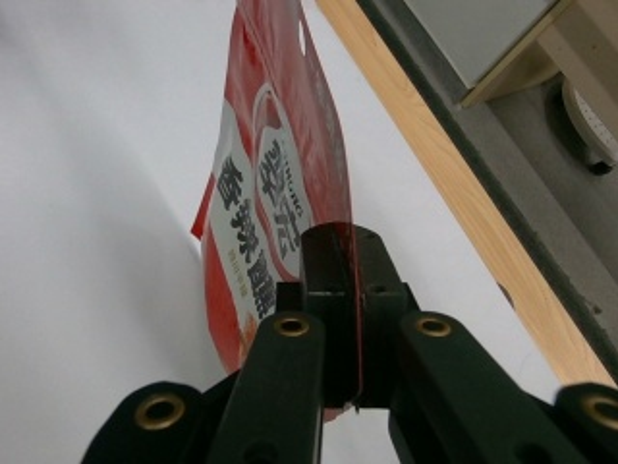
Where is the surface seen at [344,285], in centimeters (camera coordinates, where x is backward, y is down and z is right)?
(-8.4, 1.1, 0.7)

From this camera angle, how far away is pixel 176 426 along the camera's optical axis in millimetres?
53

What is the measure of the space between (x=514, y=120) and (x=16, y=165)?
1686 millimetres

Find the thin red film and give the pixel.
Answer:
[279, 194]

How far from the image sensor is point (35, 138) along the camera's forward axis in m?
0.307

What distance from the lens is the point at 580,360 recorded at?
0.437m

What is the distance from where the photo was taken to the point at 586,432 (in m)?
0.053

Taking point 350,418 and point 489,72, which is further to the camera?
point 489,72

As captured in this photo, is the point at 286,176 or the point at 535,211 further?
the point at 535,211

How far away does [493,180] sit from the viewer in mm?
1424

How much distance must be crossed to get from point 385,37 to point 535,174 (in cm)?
74.2

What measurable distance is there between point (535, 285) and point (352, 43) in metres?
0.351

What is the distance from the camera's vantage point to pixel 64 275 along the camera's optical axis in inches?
10.84

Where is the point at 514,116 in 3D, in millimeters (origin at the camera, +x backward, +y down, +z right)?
(-1616, -441, 788)

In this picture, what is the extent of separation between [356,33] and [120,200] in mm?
367

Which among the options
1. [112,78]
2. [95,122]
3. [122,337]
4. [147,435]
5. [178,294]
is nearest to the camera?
[147,435]

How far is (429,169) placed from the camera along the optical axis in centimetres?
47.1

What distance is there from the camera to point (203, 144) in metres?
0.358
